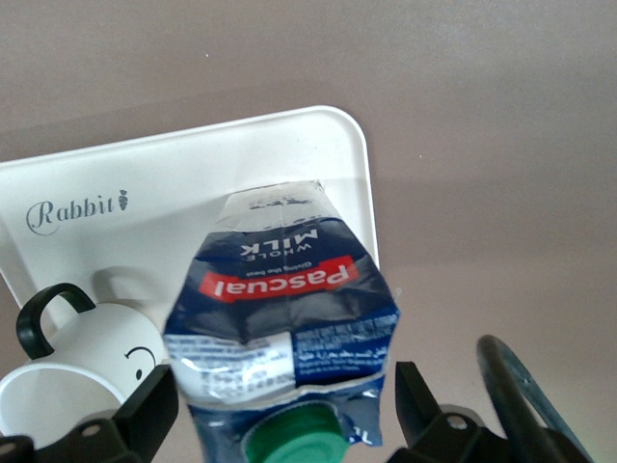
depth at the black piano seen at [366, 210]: No black piano visible.
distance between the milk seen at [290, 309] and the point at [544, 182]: 0.275m.
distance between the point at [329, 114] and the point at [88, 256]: 0.219m.
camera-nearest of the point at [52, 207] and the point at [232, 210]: The point at [232, 210].
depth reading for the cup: 0.247m.
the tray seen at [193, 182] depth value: 0.281m.
